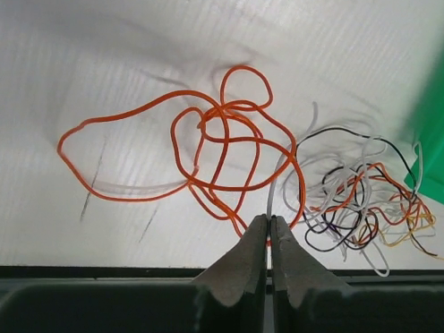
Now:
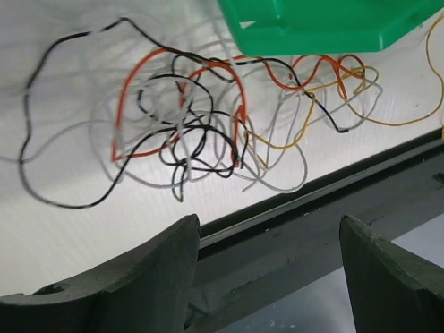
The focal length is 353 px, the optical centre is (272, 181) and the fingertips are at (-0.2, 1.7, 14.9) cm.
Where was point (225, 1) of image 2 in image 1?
[428, 159]
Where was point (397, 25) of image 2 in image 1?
out of view
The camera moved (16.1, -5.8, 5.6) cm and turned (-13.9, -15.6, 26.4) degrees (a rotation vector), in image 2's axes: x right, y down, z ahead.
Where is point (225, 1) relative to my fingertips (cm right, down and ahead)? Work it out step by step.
Same point in image 1: (428, 159)
Lens distortion: small
Corrected for the turn = (428, 159) rotated by (13.9, 15.6, -26.4) degrees = (520, -53)
Parallax in x = 520 - 225 = 295 px
Pixels from centre = 520 - 272 = 248 px
Depth = (focal length × move right - pixels from centre × move ahead) / parallax = (353 × 16.1 - 248 × 5.6) / 295 = (5683.3 - 1388.8) / 295 = 4294.5 / 295 = 14.6 cm
Right of the camera = (x - centre x) × depth / focal length = (225 - 272) × 14.6 / 353 = -1.9 cm
Down from the camera = (y - centre y) × depth / focal length = (1 - 181) × 14.6 / 353 = -7.4 cm
Offset = (right, down, depth) - fingertips = (-1.9, -7.4, 14.6) - (-0.2, 1.7, 14.9) = (-1.7, -9.1, -0.3) cm
If I closed now, would that point be between the fingertips? no
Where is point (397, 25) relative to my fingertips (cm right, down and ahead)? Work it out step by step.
Same point in image 1: out of view, so can't triangulate
Depth ≈ 13.4 cm
Right of the camera = (x - centre x) × depth / focal length = (397 - 272) × 13.4 / 353 = 4.7 cm
Down from the camera = (y - centre y) × depth / focal length = (25 - 181) × 13.4 / 353 = -5.9 cm
Offset = (right, down, depth) - fingertips = (4.7, -5.9, 13.4) - (-0.2, 1.7, 14.9) = (4.9, -7.6, -1.5) cm
If I closed now, would that point be between the fingertips? no
